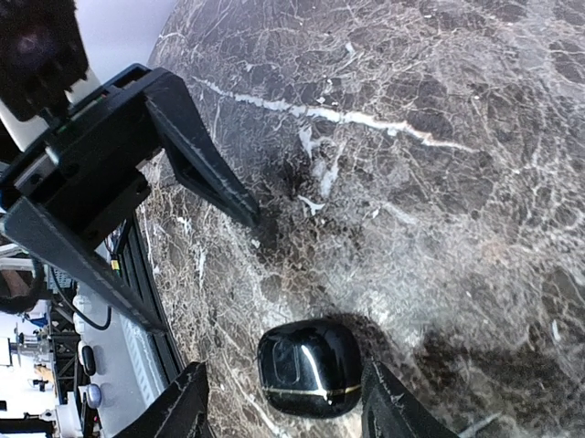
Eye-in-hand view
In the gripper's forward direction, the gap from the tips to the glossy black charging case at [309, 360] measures 0.017 meters.
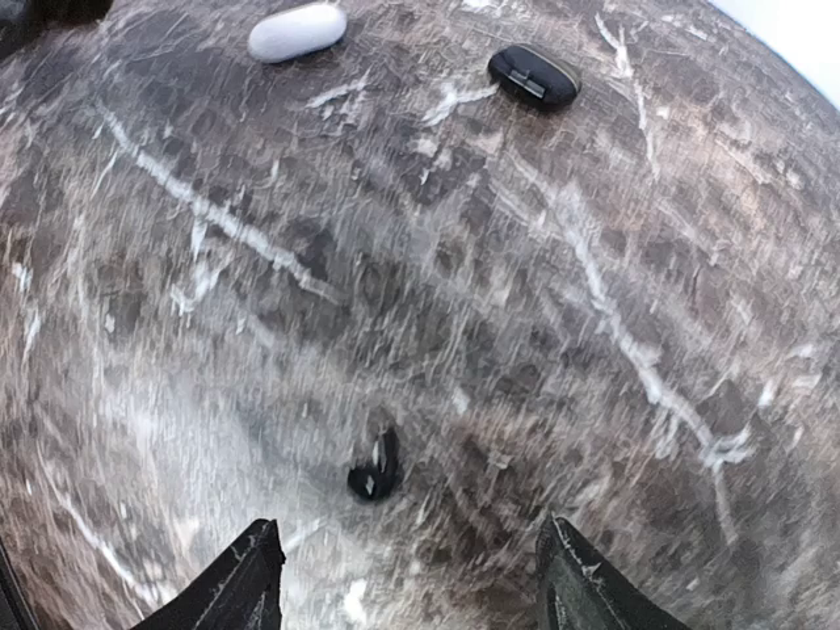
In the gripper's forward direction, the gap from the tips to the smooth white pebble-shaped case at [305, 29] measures 0.241 meters.
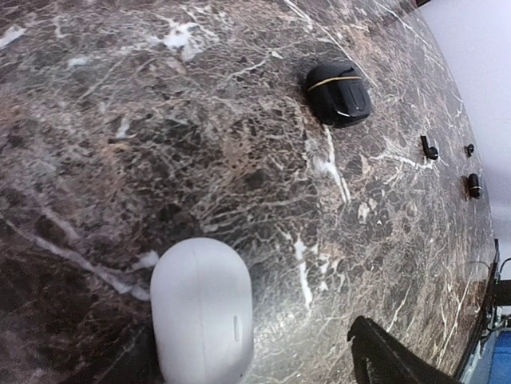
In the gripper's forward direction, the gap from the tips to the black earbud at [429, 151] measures 0.203 meters.
